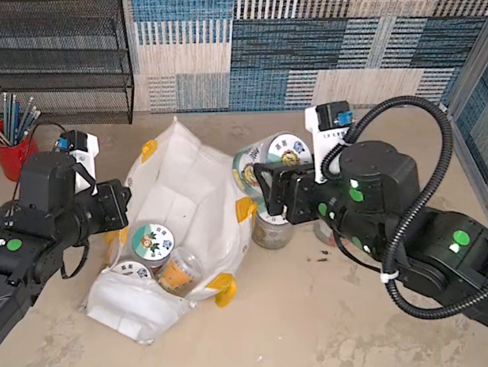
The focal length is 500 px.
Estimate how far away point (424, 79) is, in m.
1.215
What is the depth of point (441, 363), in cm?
85.7
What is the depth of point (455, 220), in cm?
48.7
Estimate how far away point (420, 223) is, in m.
0.510
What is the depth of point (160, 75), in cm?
118.3
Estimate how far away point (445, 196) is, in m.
1.080
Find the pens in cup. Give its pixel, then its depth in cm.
(9, 127), 106.4 cm
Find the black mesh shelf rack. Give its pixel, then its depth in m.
(56, 48), 1.115 m
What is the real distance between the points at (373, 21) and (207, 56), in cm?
37.1
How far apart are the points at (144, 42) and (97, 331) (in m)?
0.617
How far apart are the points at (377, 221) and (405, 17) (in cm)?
74.0
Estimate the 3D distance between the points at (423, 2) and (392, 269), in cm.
77.5
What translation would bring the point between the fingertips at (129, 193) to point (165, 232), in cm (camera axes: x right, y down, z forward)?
4.8, 8.0, 14.2
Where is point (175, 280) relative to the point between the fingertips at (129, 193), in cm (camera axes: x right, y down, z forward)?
7.0, 15.5, 7.9
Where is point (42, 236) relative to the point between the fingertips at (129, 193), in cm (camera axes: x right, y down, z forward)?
-7.3, 3.8, -20.3
